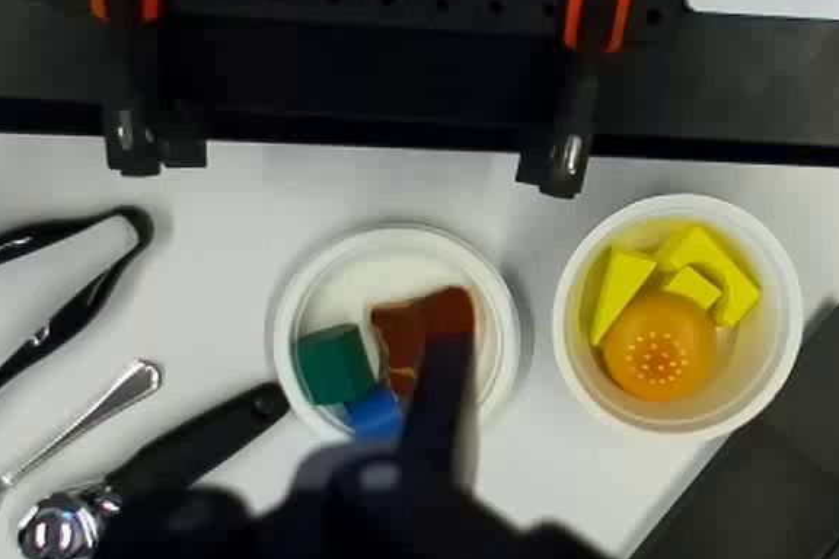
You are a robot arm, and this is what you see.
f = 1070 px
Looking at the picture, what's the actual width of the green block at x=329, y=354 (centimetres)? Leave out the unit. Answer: 4.2
